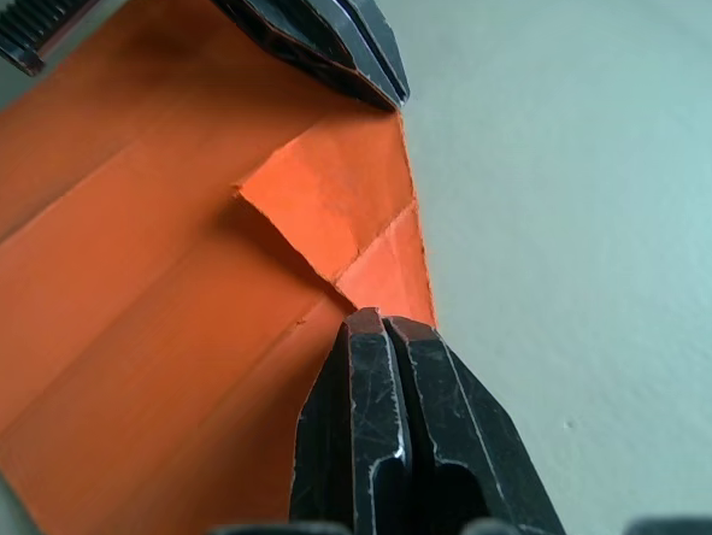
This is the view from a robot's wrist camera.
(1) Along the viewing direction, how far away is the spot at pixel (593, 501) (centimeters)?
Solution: 9.6cm
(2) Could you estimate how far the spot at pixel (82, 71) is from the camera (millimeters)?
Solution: 147mm
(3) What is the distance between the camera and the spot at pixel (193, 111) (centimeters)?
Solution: 13.9cm
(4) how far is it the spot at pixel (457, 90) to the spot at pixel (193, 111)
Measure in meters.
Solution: 0.080m
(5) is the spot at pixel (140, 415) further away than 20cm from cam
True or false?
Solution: false
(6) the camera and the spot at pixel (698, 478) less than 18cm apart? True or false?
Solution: true
